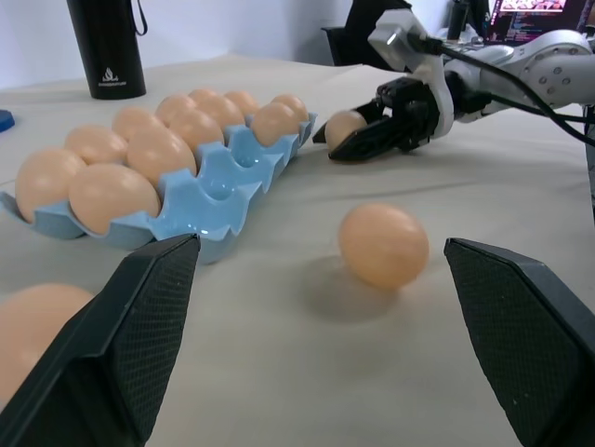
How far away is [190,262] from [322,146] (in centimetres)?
28.6

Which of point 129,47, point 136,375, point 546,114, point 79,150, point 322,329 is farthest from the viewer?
point 129,47

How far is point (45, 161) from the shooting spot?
0.20 metres

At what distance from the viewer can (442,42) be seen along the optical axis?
293 millimetres

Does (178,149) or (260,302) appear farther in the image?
(178,149)

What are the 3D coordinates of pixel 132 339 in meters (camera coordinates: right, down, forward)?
(-0.028, 0.020, 0.063)

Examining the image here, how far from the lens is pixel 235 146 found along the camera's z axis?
0.900 ft

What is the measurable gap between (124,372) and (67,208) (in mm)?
160

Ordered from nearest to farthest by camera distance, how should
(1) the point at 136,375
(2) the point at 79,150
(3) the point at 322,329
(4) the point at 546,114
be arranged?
(1) the point at 136,375 < (3) the point at 322,329 < (2) the point at 79,150 < (4) the point at 546,114

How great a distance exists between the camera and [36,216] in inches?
7.47

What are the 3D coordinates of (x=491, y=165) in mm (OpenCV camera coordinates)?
(179, -55, 333)

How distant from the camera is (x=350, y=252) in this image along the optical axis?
0.18 m

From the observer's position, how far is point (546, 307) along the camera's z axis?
6.4cm

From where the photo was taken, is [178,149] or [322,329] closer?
[322,329]

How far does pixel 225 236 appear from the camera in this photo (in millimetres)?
174

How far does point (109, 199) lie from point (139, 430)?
0.14 meters

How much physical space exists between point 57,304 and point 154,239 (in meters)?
0.07

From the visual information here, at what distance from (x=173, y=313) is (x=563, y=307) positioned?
0.252 ft

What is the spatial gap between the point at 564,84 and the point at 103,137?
1.201 ft

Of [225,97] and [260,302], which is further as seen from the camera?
[225,97]

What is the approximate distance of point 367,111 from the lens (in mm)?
352

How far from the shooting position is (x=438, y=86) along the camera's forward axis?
0.31 metres

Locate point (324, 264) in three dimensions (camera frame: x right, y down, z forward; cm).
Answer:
(1.5, 2.1, 19.7)
